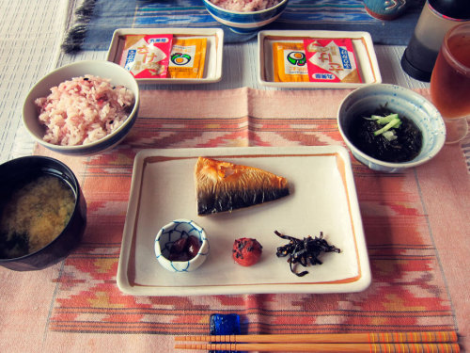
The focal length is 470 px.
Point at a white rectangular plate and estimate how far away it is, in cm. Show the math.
Pixel: (260, 221)
Edges: (125, 227), (360, 221)
Size in the image = √((360 - 125)² + (227 - 221)²) = 235 px
Physical size ≈ 21.8 cm
Distance from the camera = focal length · physical size / size in the image = 470 · 21.8 / 235 = 43.6 cm
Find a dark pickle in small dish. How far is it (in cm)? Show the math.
Pixel: (386, 136)
Edges: (350, 125), (421, 146)
Size in the image = √((421 - 350)² + (146 - 125)²) = 74 px
Physical size ≈ 7.3 cm
Distance from the camera = focal length · physical size / size in the image = 470 · 7.3 / 74 = 46.4 cm
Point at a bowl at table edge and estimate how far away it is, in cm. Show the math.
Pixel: (69, 74)
Edges: (23, 120), (138, 87)
Size in the image = √((138 - 23)² + (120 - 87)²) = 120 px
Physical size ≈ 12.3 cm
Distance from the camera = focal length · physical size / size in the image = 470 · 12.3 / 120 = 48.2 cm
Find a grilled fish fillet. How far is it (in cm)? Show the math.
Pixel: (234, 186)
Edges: (195, 185), (288, 188)
Size in the image = √((288 - 195)² + (188 - 185)²) = 93 px
Physical size ≈ 8.7 cm
Distance from the camera = focal length · physical size / size in the image = 470 · 8.7 / 93 = 44.0 cm
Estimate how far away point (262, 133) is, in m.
0.509
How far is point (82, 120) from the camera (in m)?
0.454
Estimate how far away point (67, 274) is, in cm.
42.4
